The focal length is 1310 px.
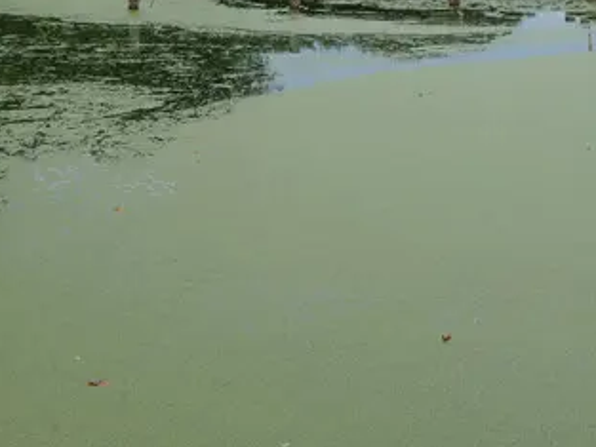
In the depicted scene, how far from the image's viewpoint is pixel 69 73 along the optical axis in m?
13.9

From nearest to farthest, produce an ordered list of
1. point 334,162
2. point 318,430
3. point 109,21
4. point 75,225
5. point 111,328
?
point 318,430
point 111,328
point 75,225
point 334,162
point 109,21

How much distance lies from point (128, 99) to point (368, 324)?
6.40 meters

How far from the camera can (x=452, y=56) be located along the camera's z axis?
51.0 ft

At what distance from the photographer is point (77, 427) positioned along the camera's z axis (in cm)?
528

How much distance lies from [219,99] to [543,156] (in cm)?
363

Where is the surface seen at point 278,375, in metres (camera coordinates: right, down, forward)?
(-0.09, 0.67, 5.83)

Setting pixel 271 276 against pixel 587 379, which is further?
pixel 271 276

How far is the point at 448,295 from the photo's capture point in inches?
272

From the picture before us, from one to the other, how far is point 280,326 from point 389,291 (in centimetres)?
77

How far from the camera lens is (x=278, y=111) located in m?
11.7

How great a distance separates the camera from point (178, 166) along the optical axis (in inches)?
379

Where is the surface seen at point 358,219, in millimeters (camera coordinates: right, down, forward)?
(380, -25, 8232)

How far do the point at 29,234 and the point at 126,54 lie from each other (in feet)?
25.5

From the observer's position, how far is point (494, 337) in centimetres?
635

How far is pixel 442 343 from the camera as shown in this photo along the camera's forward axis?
626cm

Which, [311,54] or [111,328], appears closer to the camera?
[111,328]

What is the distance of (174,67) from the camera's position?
14.3 m

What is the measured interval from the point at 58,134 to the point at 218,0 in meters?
10.9

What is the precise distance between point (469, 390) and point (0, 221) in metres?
3.62

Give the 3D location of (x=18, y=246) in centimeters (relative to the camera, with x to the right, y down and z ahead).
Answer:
(-164, 14, 764)

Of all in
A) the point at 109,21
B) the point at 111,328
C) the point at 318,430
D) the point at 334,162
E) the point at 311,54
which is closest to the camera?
the point at 318,430

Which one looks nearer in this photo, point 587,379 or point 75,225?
point 587,379
